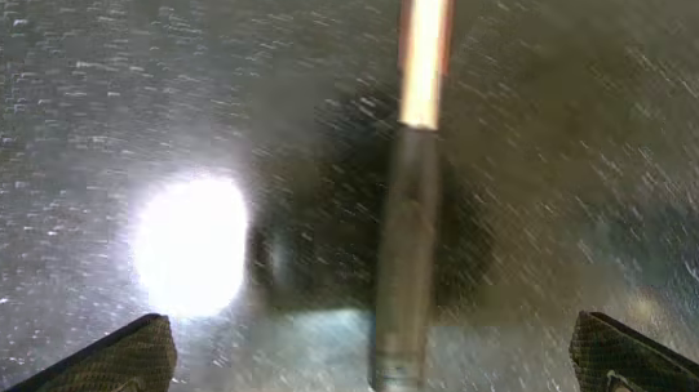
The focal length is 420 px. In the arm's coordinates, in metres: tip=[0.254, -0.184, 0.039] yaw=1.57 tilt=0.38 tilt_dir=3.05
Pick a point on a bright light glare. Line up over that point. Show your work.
Bright light glare: pixel (193, 241)
Where the gripper would land: (372, 277)
Gap right in the picture ≈ -0.055 m
Gap up in the picture ≈ 0.010 m
Picture right, in the arm's axes = (cos(yaw), sin(yaw)) = (cos(1.57), sin(1.57)) = (0.001, 1.000)
Picture up, in the arm's axes = (-sin(yaw), cos(yaw)) = (-1.000, 0.001)
Move = gap right × picture right + gap up × picture up = -0.055 × (0.001, 1.000) + 0.010 × (-1.000, 0.001) = (-0.010, -0.055) m
Goal = tip + move = (0.254, -0.184) + (-0.010, -0.055) = (0.244, -0.239) m
Distance to move = √((-0.010)² + (-0.055)²) = 0.056 m
Lined up before the move (within 0.02 m)? 0.056 ≥ 0.02, so no
